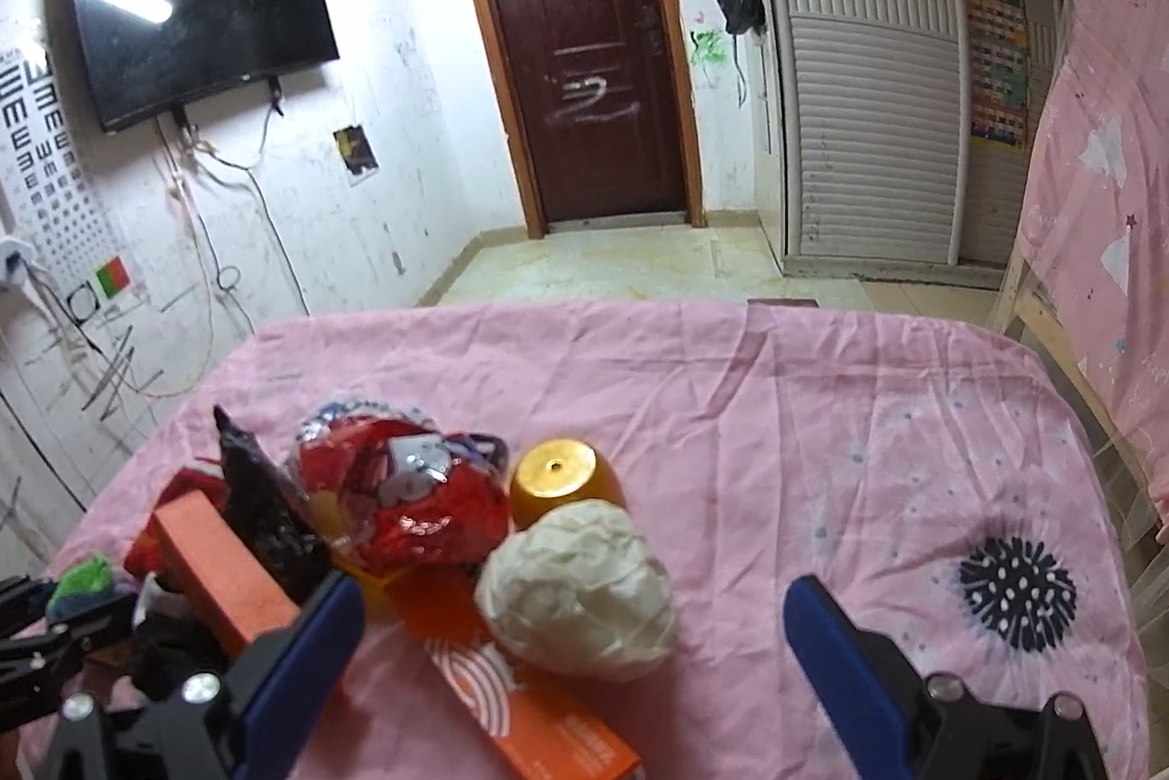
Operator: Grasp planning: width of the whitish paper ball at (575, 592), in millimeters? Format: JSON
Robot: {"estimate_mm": 42}
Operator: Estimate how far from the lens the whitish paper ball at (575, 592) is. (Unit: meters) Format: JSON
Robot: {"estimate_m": 0.113}
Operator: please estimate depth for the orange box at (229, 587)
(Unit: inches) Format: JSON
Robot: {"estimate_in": 5.3}
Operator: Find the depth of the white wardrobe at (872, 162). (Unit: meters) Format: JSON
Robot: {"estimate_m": 1.430}
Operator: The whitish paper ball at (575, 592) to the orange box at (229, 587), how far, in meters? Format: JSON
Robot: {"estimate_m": 0.115}
